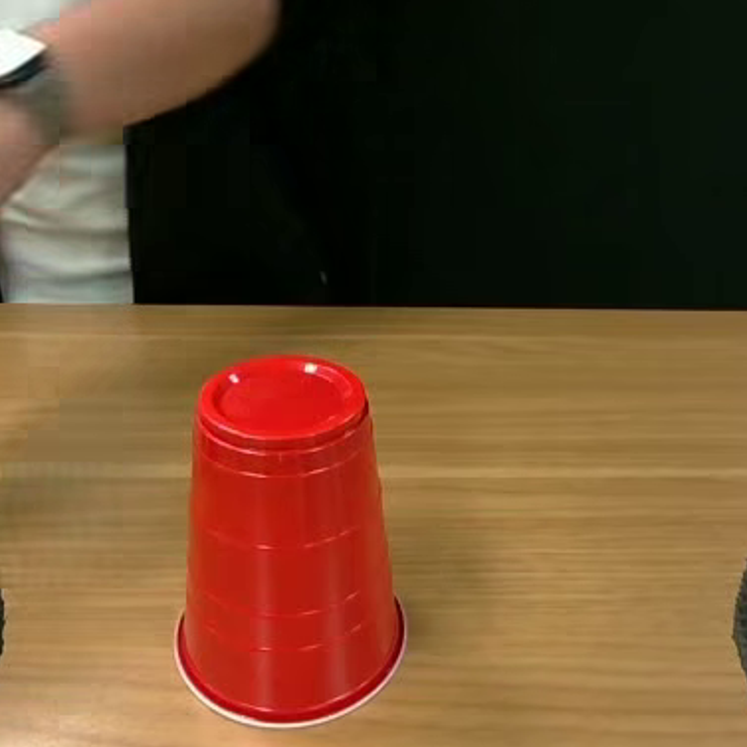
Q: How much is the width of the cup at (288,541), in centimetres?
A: 7.5
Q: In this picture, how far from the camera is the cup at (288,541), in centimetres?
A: 26.8
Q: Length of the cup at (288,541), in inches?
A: 5.5
